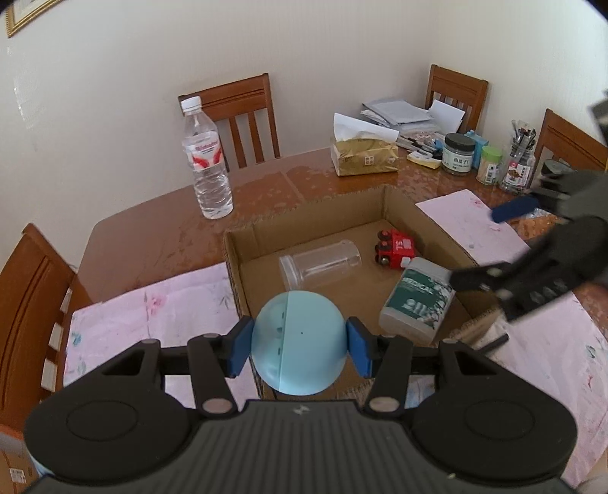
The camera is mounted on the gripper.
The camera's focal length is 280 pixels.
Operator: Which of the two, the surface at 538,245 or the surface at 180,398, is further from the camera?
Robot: surface at 180,398
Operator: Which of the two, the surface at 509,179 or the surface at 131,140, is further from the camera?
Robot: surface at 131,140
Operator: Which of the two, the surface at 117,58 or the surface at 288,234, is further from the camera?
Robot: surface at 117,58
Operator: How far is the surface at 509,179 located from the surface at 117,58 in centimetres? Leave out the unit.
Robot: 137.0
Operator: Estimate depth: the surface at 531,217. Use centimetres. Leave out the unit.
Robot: 36.9
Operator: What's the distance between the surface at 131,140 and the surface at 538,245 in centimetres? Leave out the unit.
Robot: 133.4
